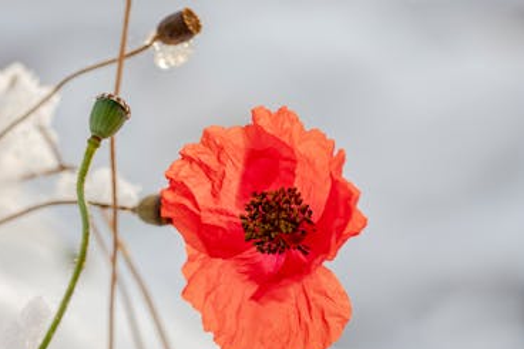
What's the distance from my viewpoint to the red poppy flower?
a) 16 inches
b) 5 inches
c) 9 inches
d) 3 inches
a)
Need depth of the dried seed pod near (178, 27) from the camera.
a) 23 inches
b) 8 inches
c) 16 inches
d) 11 inches
c)
At what distance from the camera does the surface at (221, 184) appear?
a) 16 inches
b) 9 inches
a)
How much distance separates the camera from the surface at (227, 232)?
a) 16 inches
b) 9 inches
a)
Need depth of the surface at (194, 284) from the camera.
a) 26 inches
b) 15 inches
c) 5 inches
d) 9 inches
b)
